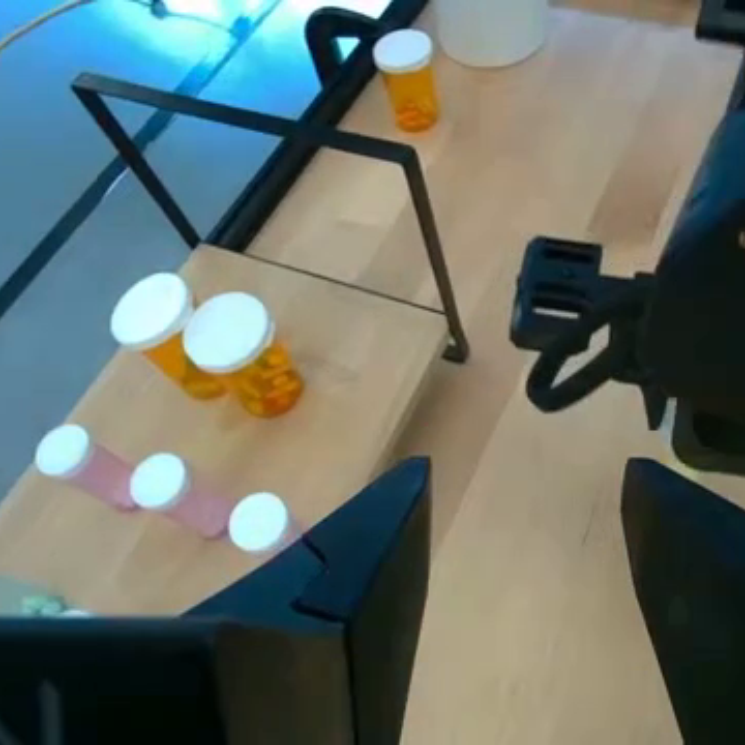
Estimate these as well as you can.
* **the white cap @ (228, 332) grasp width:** 4.6 centimeters
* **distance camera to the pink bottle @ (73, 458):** 32.3 centimeters
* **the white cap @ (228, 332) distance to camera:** 34.3 centimeters
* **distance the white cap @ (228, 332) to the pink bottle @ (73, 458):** 9.5 centimeters
